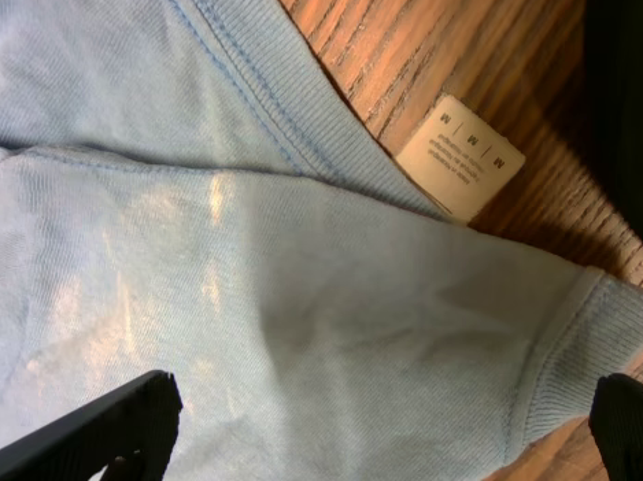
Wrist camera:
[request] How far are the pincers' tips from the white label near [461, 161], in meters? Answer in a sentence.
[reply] The separation between the fingertips and the white label near [461, 161] measures 0.060 m.
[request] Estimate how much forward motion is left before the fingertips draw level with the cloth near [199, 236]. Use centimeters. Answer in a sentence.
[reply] To be level with the cloth near [199, 236], the gripper must still advance 4.8 cm.
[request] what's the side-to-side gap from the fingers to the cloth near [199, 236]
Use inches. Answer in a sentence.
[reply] The TCP must translate sideways to align with the cloth near [199, 236], by 2.2 in left.
